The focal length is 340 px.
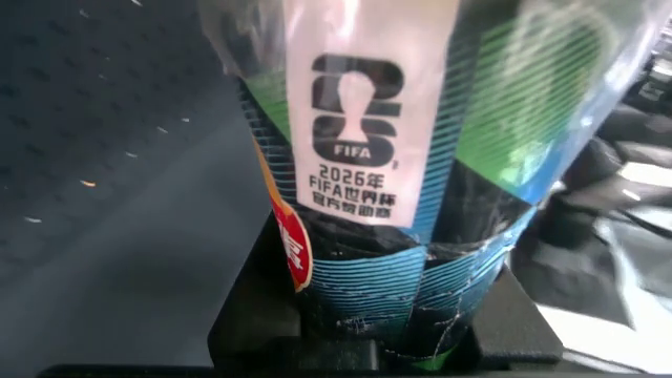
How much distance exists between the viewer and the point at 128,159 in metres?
0.209

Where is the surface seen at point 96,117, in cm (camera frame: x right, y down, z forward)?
(-12.7, -4.0, 17.9)

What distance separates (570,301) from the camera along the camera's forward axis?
42.3 centimetres

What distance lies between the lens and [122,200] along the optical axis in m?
0.215

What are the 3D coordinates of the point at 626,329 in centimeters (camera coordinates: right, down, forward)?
(34.8, 16.4, 40.5)

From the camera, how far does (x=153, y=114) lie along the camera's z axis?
21.4cm

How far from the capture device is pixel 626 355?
37.9 centimetres

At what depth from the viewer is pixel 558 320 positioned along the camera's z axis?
40.1 centimetres

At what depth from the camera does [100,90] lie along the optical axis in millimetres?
175

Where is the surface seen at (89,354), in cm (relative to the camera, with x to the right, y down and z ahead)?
(-16.3, 10.7, 22.3)

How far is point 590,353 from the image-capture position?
37.5 cm

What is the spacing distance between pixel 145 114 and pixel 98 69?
1.63 inches

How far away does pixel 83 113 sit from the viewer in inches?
6.83
